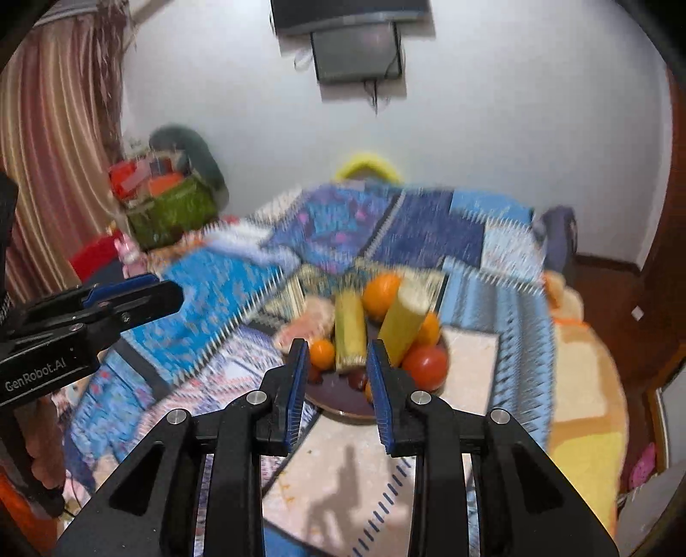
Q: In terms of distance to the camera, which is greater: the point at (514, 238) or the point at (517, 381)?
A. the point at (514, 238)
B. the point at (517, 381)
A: A.
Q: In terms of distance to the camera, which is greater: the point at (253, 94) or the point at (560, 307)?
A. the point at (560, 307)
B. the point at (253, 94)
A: B.
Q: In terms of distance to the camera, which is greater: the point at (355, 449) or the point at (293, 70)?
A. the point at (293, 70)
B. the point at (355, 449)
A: A.
